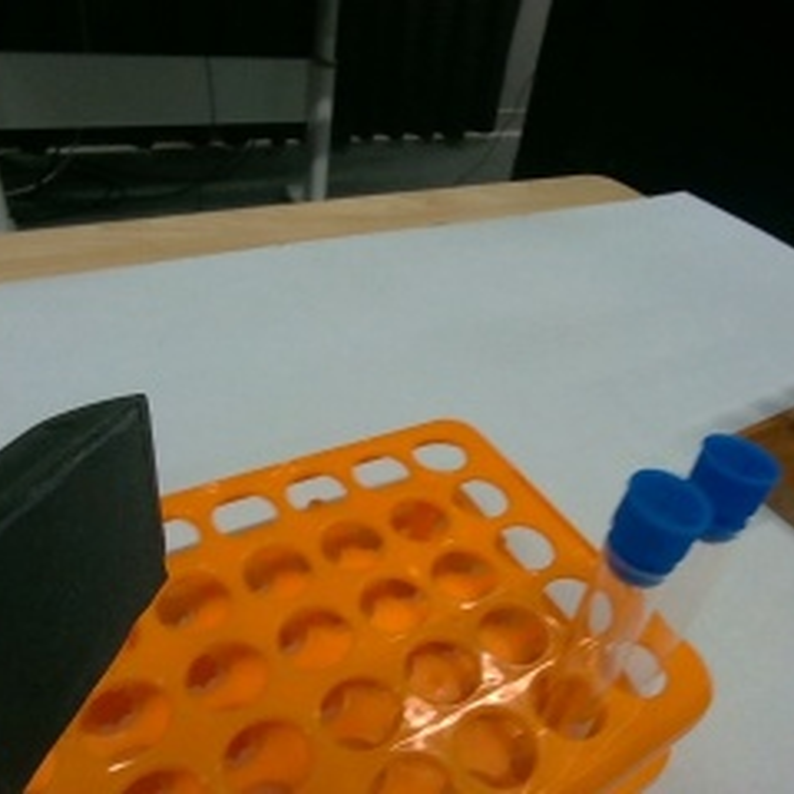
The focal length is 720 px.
nearer the camera, the blue cap at pixel <660, 521> or the orange rack = the blue cap
the blue cap at pixel <660, 521> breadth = 1.5 cm
longest extent of the blue cap at pixel <660, 521> = 2.3 cm
